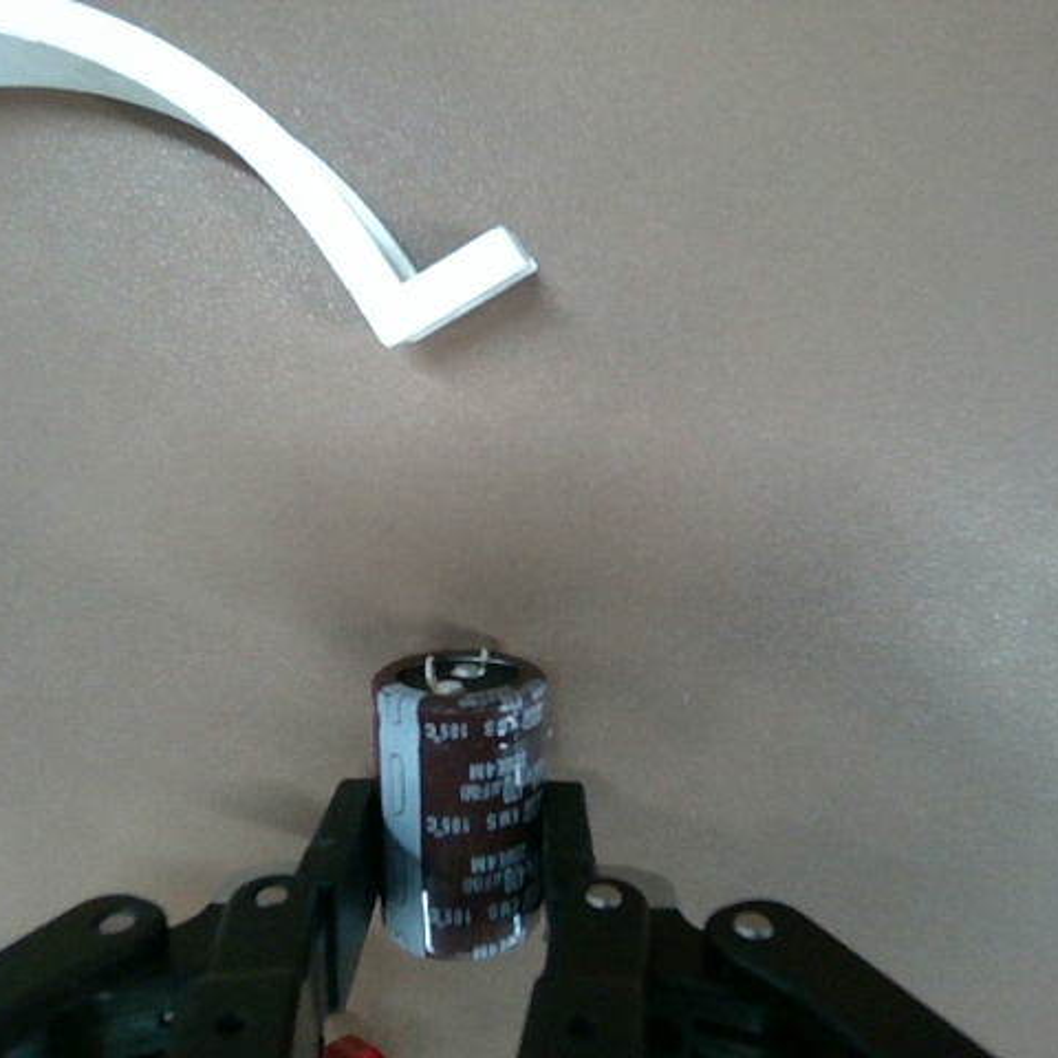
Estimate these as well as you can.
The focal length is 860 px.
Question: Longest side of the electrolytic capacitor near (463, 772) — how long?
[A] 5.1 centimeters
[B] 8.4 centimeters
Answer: A

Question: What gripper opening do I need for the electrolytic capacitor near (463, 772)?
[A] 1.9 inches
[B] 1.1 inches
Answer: B

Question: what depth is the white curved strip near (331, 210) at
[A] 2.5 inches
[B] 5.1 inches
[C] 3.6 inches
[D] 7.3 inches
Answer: B

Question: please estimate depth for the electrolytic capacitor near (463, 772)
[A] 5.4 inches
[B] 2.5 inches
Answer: A

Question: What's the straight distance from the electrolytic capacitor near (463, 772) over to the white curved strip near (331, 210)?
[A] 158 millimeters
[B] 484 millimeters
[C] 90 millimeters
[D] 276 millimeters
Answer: C

